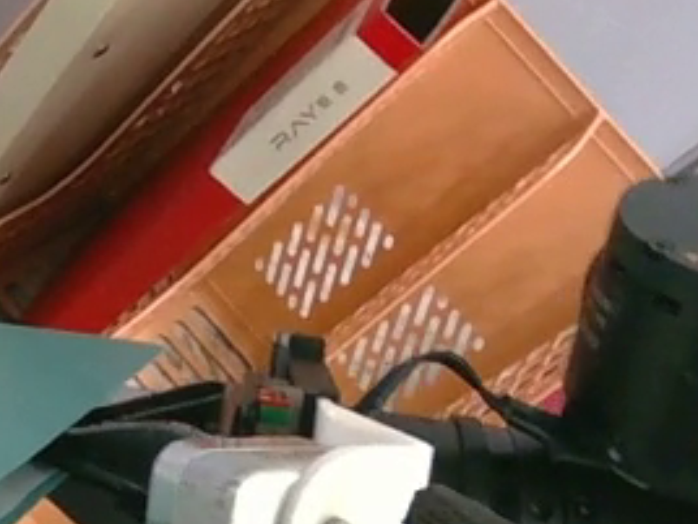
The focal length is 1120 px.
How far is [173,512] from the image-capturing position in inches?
7.62

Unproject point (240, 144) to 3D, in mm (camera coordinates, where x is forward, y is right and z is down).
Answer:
(436, -43, -45)

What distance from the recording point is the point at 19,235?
0.59m

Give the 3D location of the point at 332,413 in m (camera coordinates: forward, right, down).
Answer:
(0.247, -0.005, 0.033)

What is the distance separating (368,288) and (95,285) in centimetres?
25.3

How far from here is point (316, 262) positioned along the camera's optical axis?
0.71 metres

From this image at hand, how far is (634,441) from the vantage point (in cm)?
25.4

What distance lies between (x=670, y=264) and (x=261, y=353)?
533 millimetres

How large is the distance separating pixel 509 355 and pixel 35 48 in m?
0.35

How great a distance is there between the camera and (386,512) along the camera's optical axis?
0.668 feet

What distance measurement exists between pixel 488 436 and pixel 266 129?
0.19 metres

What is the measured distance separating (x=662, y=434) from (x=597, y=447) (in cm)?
1.5

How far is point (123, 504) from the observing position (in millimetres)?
283

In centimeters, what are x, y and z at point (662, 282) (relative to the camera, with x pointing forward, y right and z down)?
(24.0, 6.0, 0.5)

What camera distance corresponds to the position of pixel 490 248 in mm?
668

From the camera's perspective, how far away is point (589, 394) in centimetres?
26.0

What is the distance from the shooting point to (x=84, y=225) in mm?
688
